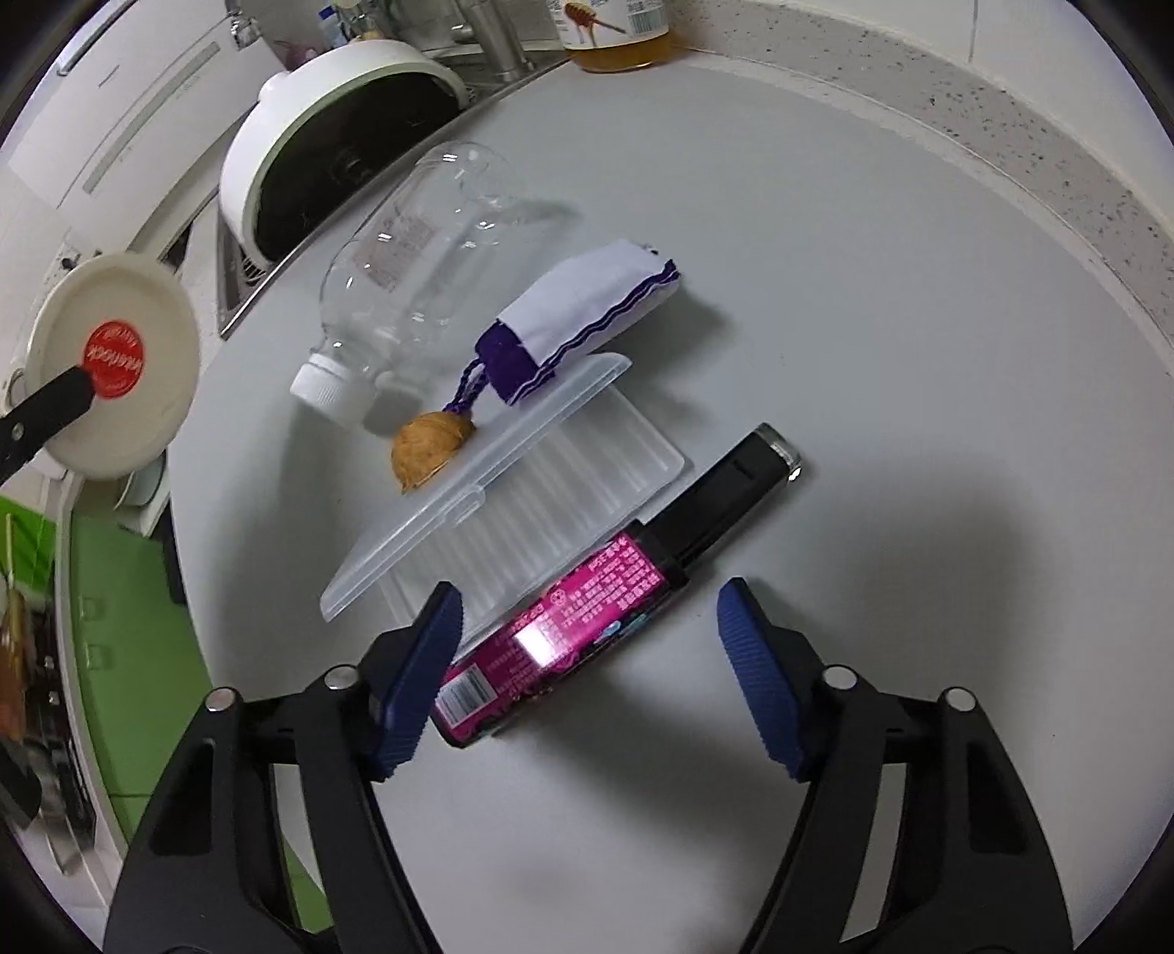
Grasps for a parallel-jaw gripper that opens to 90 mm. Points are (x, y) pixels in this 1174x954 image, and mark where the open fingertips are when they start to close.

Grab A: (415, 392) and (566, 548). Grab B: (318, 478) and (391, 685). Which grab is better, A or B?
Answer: A

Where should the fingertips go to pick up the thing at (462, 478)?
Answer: [[472, 373], [615, 479]]

